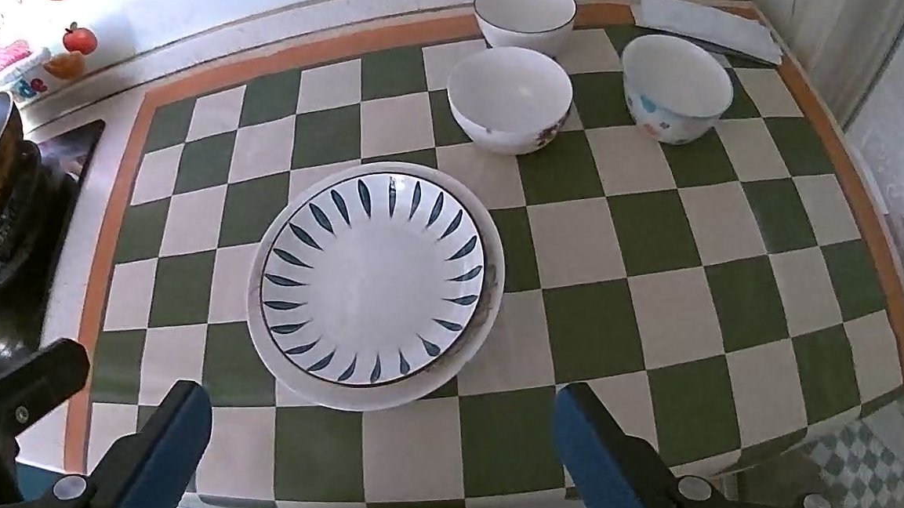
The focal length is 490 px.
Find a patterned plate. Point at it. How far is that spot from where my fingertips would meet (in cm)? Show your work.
Where the fingertips would meet: at (394, 391), depth ~ 12.9 cm
Patterned plate: at (372, 277), depth ~ 38.0 cm
Ahead = object depth - fingertip depth = 38.0 - 12.9 = 25.1 cm
Right of the fingertips ~ -1.5 cm
Down from the fingertips ~ -2.1 cm
Distance = sqrt(ahead**2 + right**2 + down**2) = sqrt(25.1**2 + (-1.5)**2 + (-2.1)**2) = 25.2 cm
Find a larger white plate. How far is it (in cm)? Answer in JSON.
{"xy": [420, 382], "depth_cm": 31.3}
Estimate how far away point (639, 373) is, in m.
0.32
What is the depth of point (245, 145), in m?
0.50
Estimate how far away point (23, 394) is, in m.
0.10
